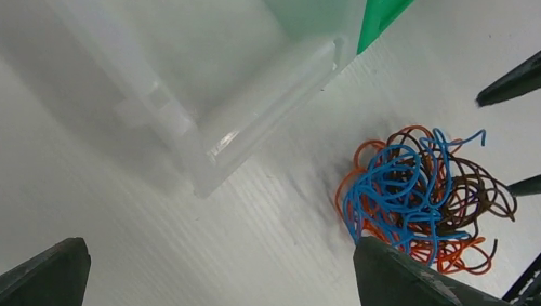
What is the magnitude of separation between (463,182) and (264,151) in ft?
0.43

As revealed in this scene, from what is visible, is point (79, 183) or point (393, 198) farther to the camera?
point (393, 198)

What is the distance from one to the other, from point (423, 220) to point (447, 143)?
3.05 inches

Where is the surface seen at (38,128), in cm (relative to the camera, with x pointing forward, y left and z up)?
(22.6, 11.7, 1.3)

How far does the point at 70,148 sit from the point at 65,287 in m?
0.13

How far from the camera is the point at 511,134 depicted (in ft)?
1.23

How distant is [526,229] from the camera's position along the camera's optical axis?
15.15 inches

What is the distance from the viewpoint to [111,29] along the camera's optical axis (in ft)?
0.56

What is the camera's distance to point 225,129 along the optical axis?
23.1cm

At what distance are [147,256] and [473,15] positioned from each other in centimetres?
28.3

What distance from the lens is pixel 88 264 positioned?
14.2 centimetres

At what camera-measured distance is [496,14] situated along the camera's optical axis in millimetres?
366

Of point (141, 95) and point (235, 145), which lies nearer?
point (141, 95)

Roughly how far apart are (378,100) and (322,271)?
0.389ft

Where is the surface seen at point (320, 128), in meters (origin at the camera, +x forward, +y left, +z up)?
(0.300, -0.031, 0.015)

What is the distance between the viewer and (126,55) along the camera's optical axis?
0.17 metres

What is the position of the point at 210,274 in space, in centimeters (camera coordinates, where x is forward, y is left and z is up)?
(26.7, 3.5, -7.1)

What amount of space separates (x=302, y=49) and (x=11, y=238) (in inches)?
7.17

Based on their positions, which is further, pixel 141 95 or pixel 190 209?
pixel 190 209

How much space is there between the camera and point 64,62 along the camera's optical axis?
0.762 ft

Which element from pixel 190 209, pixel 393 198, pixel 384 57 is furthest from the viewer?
pixel 384 57

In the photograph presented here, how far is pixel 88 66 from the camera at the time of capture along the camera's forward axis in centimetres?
23.7

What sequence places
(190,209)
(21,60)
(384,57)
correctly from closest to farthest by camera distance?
(21,60) < (190,209) < (384,57)
